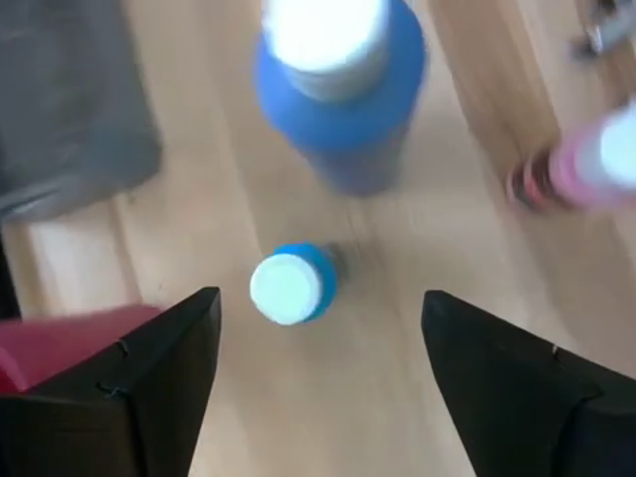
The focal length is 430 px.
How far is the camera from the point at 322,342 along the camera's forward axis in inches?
10.08

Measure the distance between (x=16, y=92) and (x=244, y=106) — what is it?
6.69 inches

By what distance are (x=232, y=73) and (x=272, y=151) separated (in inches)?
2.21

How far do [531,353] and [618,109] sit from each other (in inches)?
8.62

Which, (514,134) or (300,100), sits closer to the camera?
(300,100)

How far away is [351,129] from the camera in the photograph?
11.9 cm

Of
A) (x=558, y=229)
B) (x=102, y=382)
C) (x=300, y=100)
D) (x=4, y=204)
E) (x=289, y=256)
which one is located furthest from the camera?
(x=4, y=204)

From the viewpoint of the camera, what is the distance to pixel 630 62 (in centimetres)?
23.4

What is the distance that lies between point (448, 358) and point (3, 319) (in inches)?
11.76

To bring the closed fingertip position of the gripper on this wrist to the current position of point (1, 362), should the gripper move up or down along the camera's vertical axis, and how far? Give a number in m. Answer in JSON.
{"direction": "down", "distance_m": 0.025}

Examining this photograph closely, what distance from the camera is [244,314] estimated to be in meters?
0.26

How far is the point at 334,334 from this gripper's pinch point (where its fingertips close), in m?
0.15

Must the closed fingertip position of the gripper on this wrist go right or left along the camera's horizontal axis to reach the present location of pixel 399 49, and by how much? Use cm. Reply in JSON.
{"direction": "right", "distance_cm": 2.0}

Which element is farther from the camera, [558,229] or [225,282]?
[225,282]

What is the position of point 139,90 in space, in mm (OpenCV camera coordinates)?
(-117, -97, 273)

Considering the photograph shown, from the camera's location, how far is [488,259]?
244 millimetres

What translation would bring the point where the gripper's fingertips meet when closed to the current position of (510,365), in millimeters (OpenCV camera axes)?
(30, 1, -36)

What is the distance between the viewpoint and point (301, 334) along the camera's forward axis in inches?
10.15

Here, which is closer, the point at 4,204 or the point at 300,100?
the point at 300,100

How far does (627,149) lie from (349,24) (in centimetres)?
10.8

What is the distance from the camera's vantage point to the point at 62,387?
5.8 centimetres

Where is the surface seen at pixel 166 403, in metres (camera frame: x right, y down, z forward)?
(-0.025, 0.027, 0.069)

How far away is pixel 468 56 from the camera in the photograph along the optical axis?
246 mm

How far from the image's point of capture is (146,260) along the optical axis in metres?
0.27

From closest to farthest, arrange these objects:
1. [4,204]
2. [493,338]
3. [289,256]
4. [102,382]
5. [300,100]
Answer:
[102,382] < [493,338] < [300,100] < [289,256] < [4,204]

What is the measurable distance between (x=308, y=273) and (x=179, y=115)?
0.17m

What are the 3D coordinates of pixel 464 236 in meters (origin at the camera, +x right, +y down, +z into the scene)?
(0.081, -0.001, 0.246)
